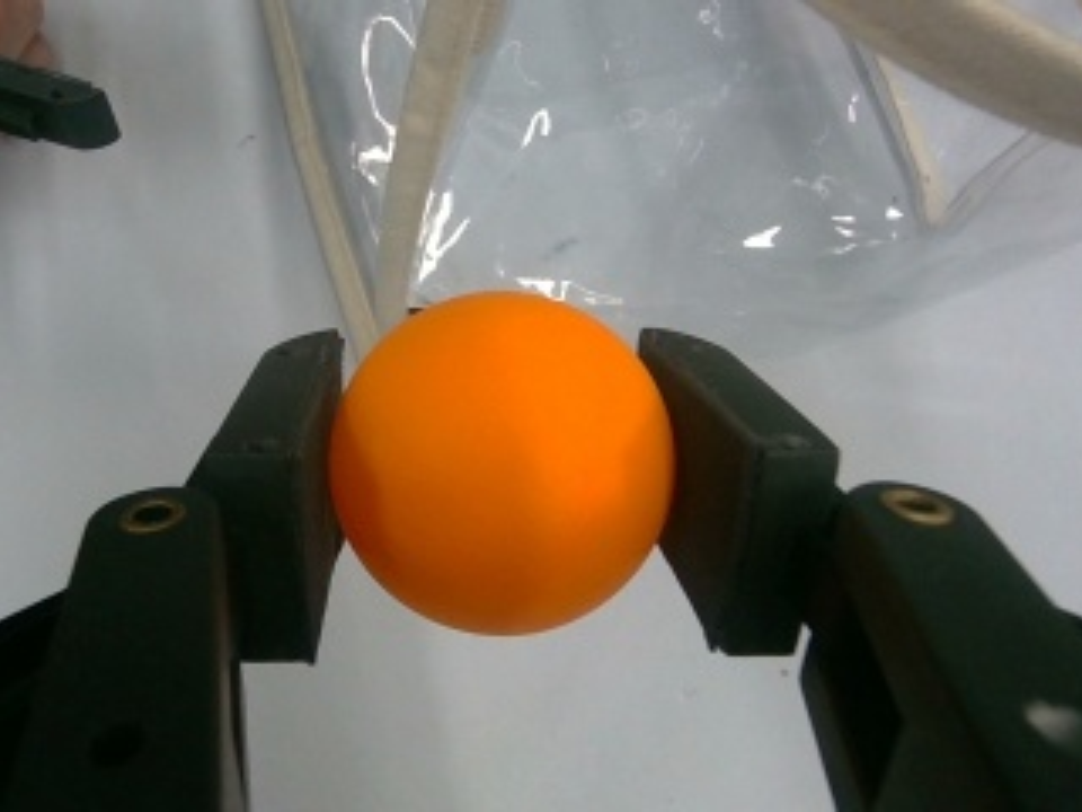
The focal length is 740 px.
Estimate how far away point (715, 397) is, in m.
0.086
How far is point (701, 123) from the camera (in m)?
0.308
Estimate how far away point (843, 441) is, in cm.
27.6
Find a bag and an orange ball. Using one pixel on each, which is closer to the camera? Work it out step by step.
Bag: pixel (671, 160), depth ≈ 30.5 cm
Orange ball: pixel (502, 438), depth ≈ 8.4 cm
Comparison: 8.4 < 30.5
Answer: orange ball
